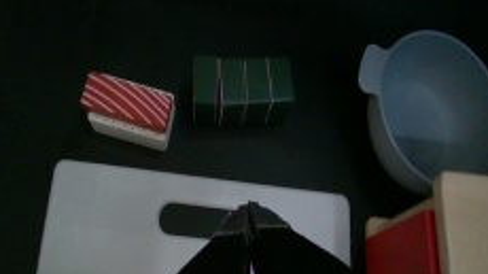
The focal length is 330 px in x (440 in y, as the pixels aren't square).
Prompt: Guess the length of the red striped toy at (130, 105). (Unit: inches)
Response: 3.4

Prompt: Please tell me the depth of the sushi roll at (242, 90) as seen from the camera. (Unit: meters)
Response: 0.310

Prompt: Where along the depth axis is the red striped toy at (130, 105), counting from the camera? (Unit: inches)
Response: 11.9

